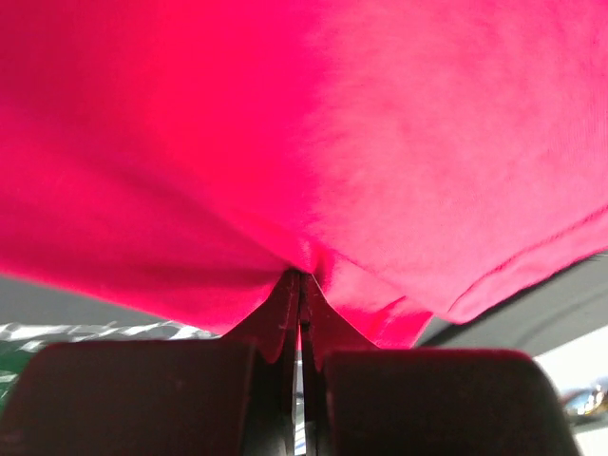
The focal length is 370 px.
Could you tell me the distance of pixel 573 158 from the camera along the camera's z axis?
126 mm

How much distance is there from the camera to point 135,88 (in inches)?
3.45

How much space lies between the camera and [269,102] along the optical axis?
0.098m

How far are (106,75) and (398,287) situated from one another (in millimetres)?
130

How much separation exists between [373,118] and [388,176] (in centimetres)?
2.3

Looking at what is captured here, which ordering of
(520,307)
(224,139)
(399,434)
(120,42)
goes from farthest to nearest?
(520,307), (224,139), (120,42), (399,434)

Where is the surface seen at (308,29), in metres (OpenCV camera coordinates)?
(0.001, -0.047, 0.086)

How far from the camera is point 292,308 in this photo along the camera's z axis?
10.1 cm

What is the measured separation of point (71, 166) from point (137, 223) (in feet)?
0.084

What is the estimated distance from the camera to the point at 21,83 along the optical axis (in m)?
0.081

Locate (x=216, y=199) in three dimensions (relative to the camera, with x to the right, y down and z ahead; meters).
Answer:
(-0.028, -0.010, 0.115)

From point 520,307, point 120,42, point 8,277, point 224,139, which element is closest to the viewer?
point 120,42

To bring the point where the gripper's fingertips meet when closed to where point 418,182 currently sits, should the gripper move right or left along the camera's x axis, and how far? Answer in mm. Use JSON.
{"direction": "right", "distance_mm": 41}

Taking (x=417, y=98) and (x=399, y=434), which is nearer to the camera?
(x=399, y=434)

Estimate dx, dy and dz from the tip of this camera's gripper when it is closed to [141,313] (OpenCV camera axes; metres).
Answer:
(-0.067, 0.015, 0.006)

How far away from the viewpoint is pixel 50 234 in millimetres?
113

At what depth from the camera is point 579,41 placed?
0.322ft

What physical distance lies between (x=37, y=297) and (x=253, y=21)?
0.410ft

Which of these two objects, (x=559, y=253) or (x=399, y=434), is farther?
(x=559, y=253)

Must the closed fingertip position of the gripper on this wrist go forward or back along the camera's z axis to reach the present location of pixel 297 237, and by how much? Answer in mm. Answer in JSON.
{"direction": "back", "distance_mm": 18}

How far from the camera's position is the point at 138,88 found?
0.288ft

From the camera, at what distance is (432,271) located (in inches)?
6.22

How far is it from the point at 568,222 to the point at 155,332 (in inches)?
7.23

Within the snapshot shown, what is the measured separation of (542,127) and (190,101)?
0.353 feet

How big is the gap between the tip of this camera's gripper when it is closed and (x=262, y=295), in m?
0.017

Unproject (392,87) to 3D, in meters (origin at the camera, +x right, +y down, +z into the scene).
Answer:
(0.024, -0.040, 0.102)

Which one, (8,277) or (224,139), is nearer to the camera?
(224,139)
